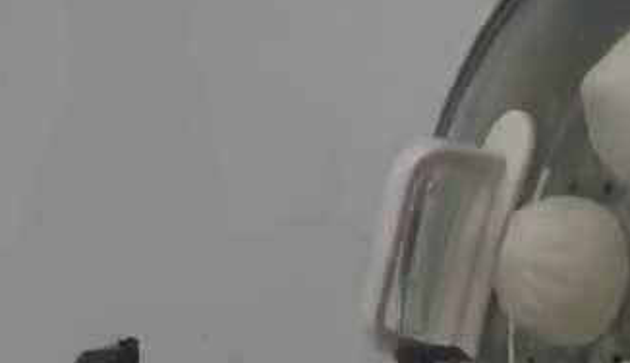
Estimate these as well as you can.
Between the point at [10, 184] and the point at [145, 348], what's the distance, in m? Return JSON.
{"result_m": 0.182}
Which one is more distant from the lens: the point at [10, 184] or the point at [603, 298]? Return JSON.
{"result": "point at [10, 184]"}
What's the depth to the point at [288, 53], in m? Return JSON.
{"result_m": 0.561}
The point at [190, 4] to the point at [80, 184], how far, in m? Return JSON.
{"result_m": 0.181}
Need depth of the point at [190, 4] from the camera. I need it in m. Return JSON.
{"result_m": 0.542}
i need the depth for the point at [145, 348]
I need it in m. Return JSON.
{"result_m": 0.530}
